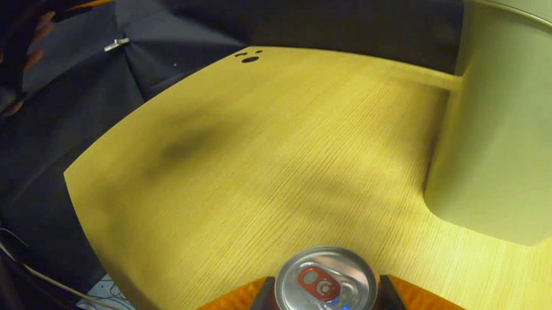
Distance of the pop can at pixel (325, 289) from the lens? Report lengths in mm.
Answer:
106 millimetres
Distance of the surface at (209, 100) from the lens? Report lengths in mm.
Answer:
532 millimetres
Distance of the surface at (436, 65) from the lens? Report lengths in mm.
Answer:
454 millimetres
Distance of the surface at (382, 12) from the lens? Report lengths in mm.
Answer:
421 millimetres
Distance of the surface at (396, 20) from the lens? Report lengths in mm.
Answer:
420 millimetres
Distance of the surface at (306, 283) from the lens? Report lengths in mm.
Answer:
111 millimetres
